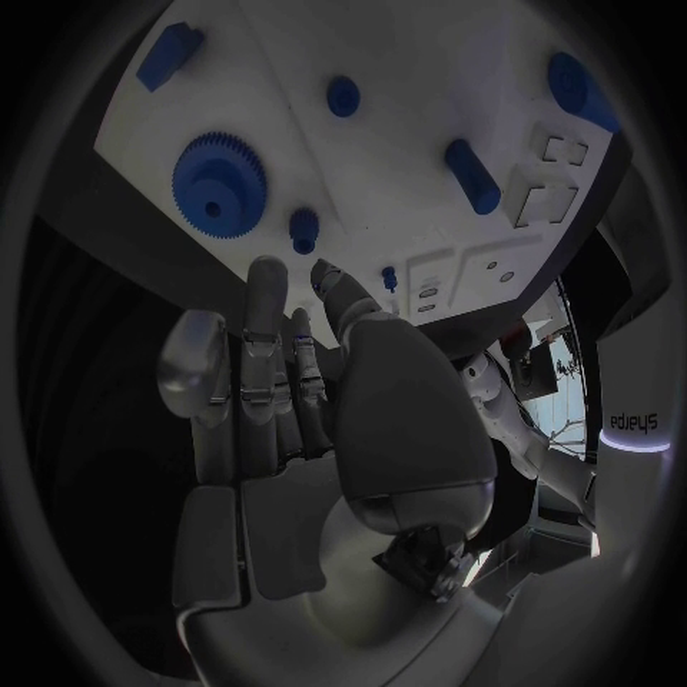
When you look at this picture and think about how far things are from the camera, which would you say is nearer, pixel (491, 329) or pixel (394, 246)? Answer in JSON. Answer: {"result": "pixel (394, 246)"}
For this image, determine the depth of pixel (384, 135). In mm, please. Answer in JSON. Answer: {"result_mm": 77}
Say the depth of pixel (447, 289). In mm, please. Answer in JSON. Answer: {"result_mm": 229}
